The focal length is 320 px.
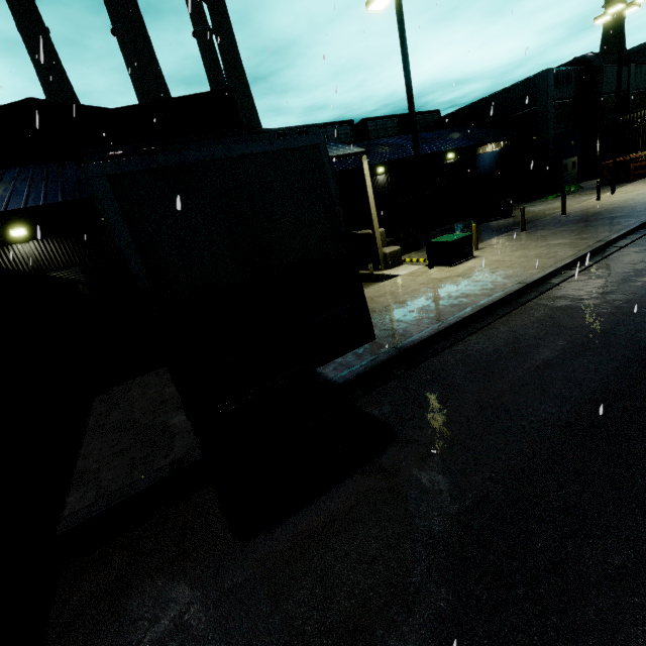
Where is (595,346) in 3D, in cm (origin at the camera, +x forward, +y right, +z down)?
(628, 529, 46)

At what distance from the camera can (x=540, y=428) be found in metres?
4.71

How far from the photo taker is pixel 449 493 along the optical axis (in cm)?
409

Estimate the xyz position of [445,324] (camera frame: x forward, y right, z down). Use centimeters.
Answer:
(814, 309, 4)

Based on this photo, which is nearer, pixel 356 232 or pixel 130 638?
pixel 130 638

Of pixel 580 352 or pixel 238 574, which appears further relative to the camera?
pixel 580 352

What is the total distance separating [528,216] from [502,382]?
66.3ft

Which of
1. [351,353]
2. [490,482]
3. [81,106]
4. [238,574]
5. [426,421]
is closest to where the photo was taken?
[238,574]

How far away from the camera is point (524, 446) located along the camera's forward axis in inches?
176

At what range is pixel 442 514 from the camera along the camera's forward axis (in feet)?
12.6

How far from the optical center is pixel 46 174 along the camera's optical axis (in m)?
12.6

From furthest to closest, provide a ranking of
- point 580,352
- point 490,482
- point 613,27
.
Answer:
1. point 613,27
2. point 580,352
3. point 490,482

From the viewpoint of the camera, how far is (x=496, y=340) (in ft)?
24.2

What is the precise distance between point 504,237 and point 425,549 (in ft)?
54.0

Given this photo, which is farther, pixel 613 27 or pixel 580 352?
pixel 613 27

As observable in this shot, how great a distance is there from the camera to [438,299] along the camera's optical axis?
10.1 metres

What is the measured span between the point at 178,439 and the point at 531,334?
779cm

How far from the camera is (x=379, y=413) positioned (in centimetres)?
591

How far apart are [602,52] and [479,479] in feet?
296

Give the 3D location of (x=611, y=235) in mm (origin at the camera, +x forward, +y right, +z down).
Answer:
(12062, 10762, -3261)

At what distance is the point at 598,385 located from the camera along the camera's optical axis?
5.27 m

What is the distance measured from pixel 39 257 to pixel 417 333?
54.8 ft

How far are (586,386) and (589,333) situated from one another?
2.07m
